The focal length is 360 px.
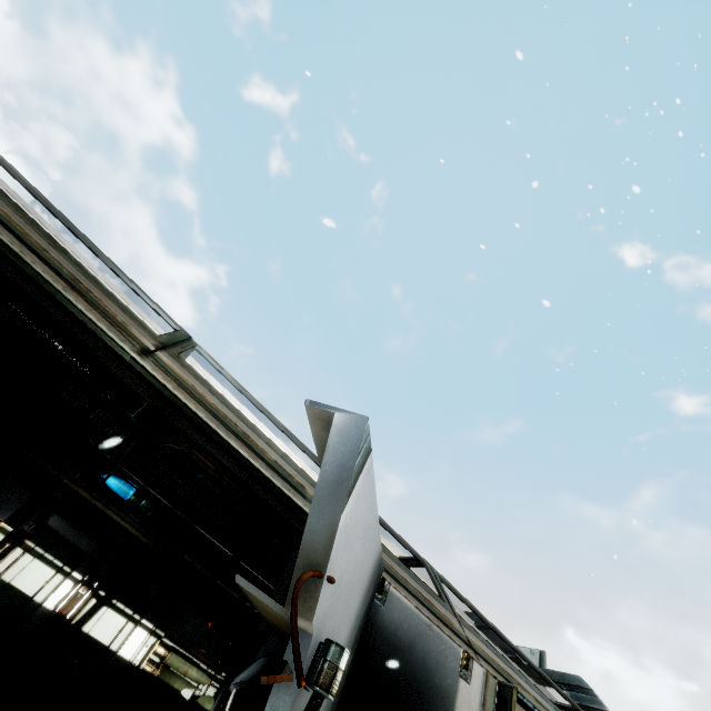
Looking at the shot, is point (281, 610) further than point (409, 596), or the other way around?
point (409, 596)

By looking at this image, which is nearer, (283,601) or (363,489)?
(363,489)

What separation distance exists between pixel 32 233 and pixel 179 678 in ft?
32.2

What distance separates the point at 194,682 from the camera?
8.12m

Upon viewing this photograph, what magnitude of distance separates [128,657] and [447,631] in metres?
8.17

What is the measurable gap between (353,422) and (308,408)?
0.23 metres

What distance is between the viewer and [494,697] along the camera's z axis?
2713mm

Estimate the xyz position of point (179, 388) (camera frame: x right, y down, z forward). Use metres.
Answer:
(-1.14, 0.21, 2.30)

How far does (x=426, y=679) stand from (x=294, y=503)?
1.48 m

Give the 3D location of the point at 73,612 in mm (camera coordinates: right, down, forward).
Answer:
(-5610, 5123, 7082)

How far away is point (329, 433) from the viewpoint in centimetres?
165

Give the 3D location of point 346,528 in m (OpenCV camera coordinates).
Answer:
(-0.04, 0.72, 1.49)

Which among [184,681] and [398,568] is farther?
[184,681]

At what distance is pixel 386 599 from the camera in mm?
2424

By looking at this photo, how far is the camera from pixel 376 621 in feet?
7.59

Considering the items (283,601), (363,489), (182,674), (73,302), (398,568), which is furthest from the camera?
(182,674)

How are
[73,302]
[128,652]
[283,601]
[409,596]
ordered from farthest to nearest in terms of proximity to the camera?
[128,652] > [409,596] > [283,601] > [73,302]

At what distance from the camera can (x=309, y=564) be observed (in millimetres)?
1381

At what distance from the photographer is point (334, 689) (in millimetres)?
1256

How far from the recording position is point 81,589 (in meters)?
7.21

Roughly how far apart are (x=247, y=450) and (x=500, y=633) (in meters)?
4.25

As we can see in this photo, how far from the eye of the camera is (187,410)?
7.08 ft

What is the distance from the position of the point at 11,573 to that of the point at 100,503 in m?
1.98
